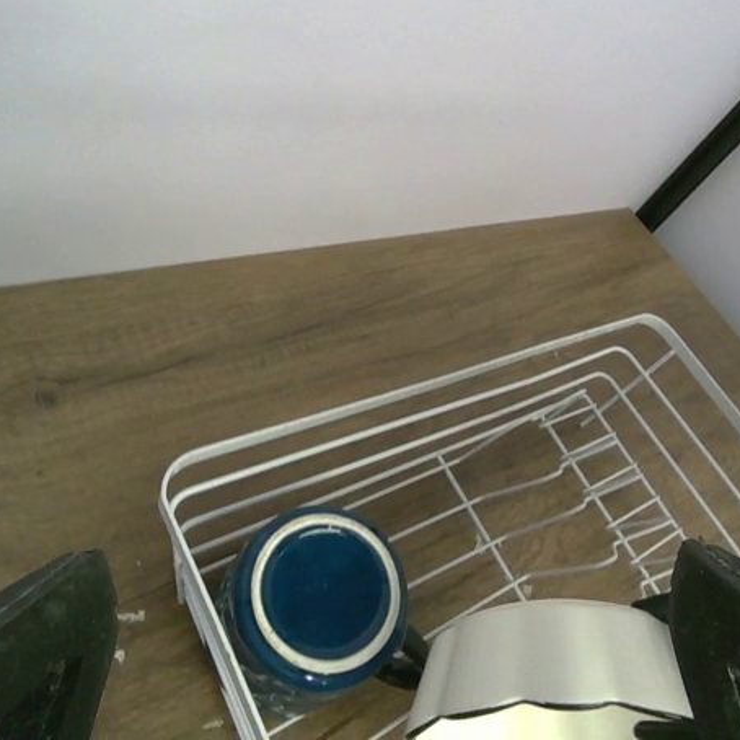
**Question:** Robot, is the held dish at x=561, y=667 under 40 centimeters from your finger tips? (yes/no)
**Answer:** Yes.

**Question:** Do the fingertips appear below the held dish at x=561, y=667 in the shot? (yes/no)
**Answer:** No.

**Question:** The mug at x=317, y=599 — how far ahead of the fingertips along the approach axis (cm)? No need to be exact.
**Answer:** 14

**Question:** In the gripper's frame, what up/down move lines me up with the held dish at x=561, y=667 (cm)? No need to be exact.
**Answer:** 13 down

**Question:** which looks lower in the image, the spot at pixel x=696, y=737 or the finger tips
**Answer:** The spot at pixel x=696, y=737.

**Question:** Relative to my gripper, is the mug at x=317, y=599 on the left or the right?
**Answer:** left

